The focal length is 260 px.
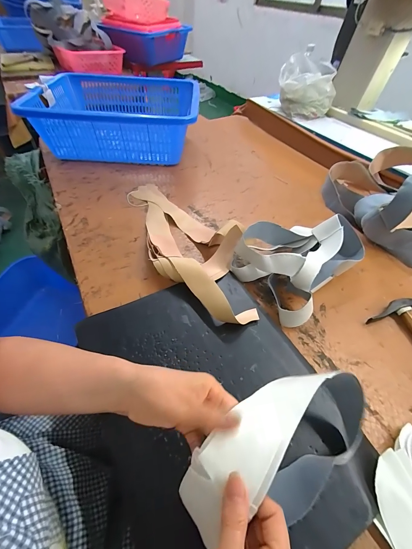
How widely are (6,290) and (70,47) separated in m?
1.29

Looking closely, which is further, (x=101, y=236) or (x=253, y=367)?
(x=101, y=236)

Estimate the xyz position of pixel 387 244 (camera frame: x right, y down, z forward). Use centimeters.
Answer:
(43.0, -7.3, 62.3)

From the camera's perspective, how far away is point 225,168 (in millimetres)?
880

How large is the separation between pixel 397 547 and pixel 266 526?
0.21m

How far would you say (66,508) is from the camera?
1.075 feet

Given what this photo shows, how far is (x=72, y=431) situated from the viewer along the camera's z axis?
42.4 centimetres

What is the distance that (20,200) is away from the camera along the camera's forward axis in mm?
1720

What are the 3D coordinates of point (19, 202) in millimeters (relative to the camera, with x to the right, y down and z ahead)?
(-1275, -490, 1735)

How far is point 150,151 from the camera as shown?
0.80 meters

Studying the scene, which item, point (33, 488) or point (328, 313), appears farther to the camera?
point (328, 313)

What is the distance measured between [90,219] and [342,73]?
1108 millimetres

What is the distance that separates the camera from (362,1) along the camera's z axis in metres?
0.86

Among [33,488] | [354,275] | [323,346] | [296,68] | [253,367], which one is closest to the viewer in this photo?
[33,488]

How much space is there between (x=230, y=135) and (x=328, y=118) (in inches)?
15.59

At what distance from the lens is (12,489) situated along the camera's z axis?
212 mm

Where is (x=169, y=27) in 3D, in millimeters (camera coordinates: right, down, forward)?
(-200, -1352, 1395)

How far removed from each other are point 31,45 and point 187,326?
6.644 ft

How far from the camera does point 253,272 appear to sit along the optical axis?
524mm

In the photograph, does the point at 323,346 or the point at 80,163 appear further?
the point at 80,163

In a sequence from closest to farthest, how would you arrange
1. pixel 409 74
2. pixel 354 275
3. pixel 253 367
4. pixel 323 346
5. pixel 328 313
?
pixel 253 367
pixel 323 346
pixel 328 313
pixel 354 275
pixel 409 74

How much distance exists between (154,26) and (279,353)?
5.920 ft

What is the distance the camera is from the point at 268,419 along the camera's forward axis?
0.26 meters
